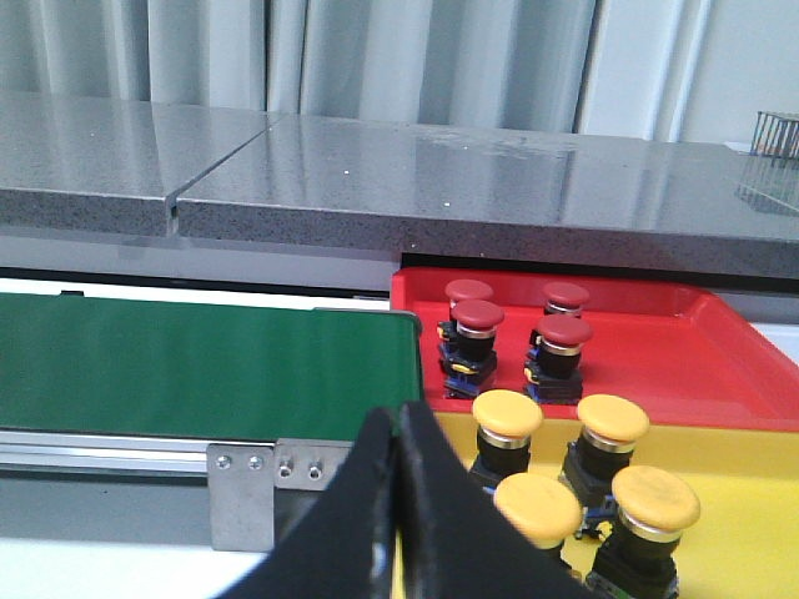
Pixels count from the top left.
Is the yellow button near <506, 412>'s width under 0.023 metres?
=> No.
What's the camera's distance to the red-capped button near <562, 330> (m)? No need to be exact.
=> Around 0.42 metres.
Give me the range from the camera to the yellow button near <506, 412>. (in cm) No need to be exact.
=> Around 33 centimetres.
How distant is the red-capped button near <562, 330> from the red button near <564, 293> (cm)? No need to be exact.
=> Around 6 centimetres.
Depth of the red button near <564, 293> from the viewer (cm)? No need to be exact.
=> Around 48 centimetres.
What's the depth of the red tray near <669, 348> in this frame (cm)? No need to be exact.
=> Around 57 centimetres.
